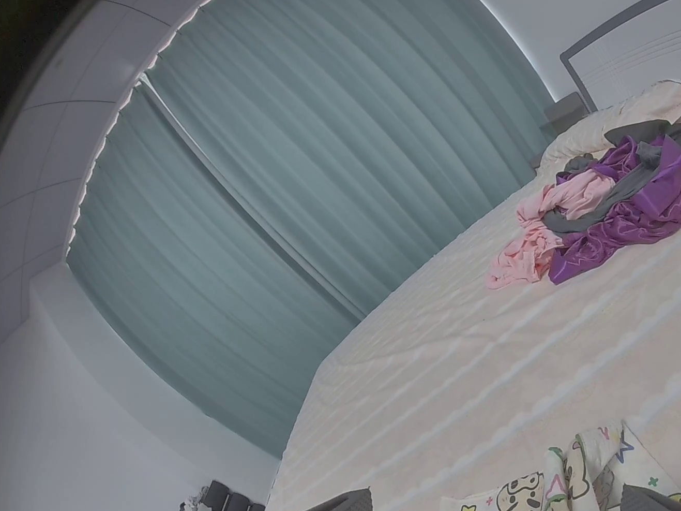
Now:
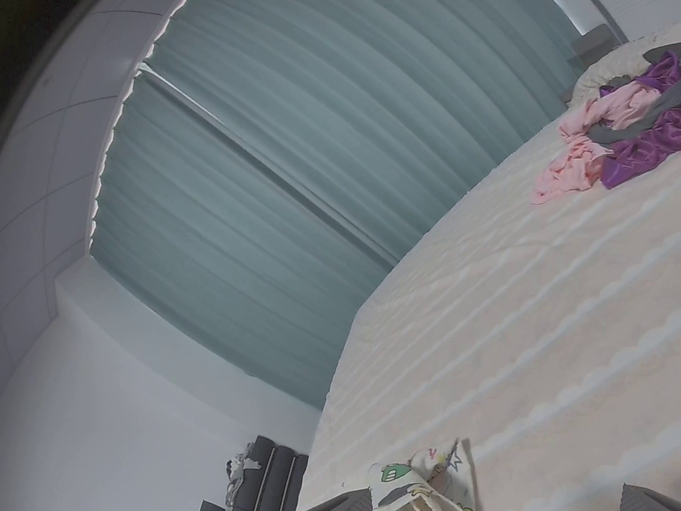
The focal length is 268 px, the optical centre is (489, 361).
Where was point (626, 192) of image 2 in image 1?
[571, 291]
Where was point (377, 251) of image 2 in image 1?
[344, 304]
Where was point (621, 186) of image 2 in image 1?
[567, 282]
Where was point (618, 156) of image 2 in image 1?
[567, 250]
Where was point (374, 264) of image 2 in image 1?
[341, 317]
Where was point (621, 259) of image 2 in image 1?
[556, 372]
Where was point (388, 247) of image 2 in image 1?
[355, 301]
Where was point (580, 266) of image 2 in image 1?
[518, 373]
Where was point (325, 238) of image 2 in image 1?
[294, 287]
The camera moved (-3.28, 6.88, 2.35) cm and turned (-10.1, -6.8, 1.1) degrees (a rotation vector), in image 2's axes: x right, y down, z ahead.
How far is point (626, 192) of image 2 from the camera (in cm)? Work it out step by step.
Same point in image 1: (571, 291)
Lens distortion: too large to triangulate
Estimated depth ≈ 31.4 cm
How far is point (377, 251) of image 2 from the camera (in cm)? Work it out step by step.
Same point in image 1: (344, 304)
Lens distortion: too large to triangulate
Estimated depth ≈ 146.8 cm
